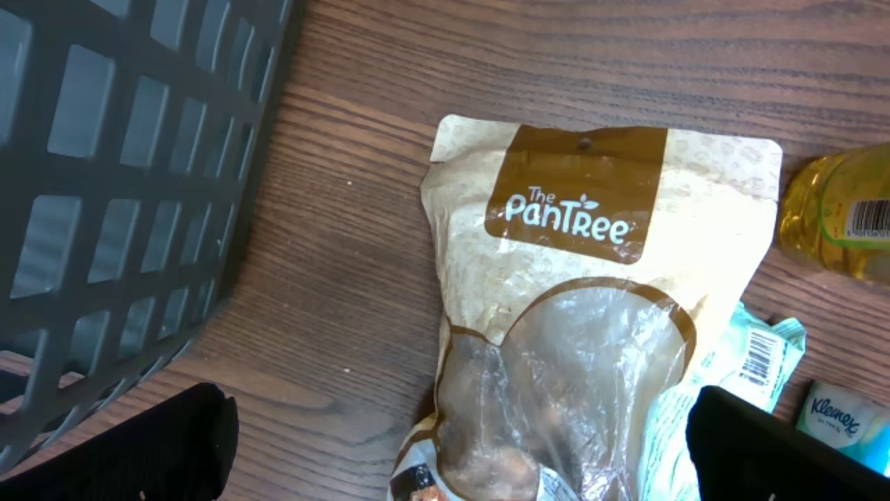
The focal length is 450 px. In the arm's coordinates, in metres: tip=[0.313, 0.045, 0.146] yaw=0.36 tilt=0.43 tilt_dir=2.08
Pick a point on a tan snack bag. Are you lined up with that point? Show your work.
Tan snack bag: at (601, 224)
Where the gripper would land: (461, 318)
Gap right in the picture ≈ 0.060 m
Gap up in the picture ≈ 0.044 m
Picture right, in the arm's axes = (cos(yaw), sin(yaw)) = (cos(0.36), sin(0.36)) = (0.936, 0.352)
Picture up, in the arm's axes = (-sin(yaw), cos(yaw)) = (-0.352, 0.936)
Move = gap right * picture right + gap up * picture up = 0.060 * (0.936, 0.352) + 0.044 * (-0.352, 0.936) = (0.041, 0.062) m
Goal = tip + move = (0.313, 0.045) + (0.041, 0.062) = (0.354, 0.107) m
Length of the move = sqrt(0.041^2 + 0.062^2) = 0.074 m
Lined up (within 0.02 m)? 0.074 >= 0.02, so no
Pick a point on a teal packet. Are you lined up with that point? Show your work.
Teal packet: at (748, 362)
Where the gripper would land: (461, 318)
Gap right in the picture ≈ 0.138 m
Gap up in the picture ≈ -0.021 m
Picture right, in the arm's axes = (cos(yaw), sin(yaw)) = (cos(0.36), sin(0.36)) = (0.936, 0.352)
Picture up, in the arm's axes = (-sin(yaw), cos(yaw)) = (-0.352, 0.936)
Move = gap right * picture right + gap up * picture up = 0.138 * (0.936, 0.352) + (-0.021) * (-0.352, 0.936) = (0.137, 0.029) m
Goal = tip + move = (0.313, 0.045) + (0.137, 0.029) = (0.450, 0.074) m
Length of the move = sqrt(0.137^2 + 0.029^2) = 0.140 m
Lined up (within 0.02 m)? 0.140 >= 0.02, so no
